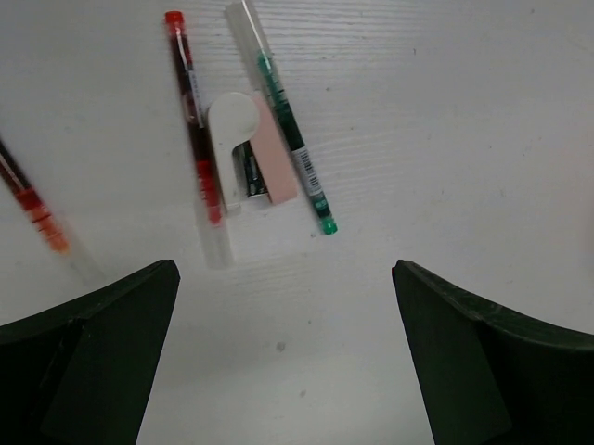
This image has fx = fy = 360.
Prompt: Which way should the gripper move sideways to bump into the red pen located at 195,130, right or left, from the camera's view?
Response: left

Prompt: If the red pen located at 195,130 slid sideways at a constant speed, which way, right or left, would get it out of the photo sooner?
Response: left

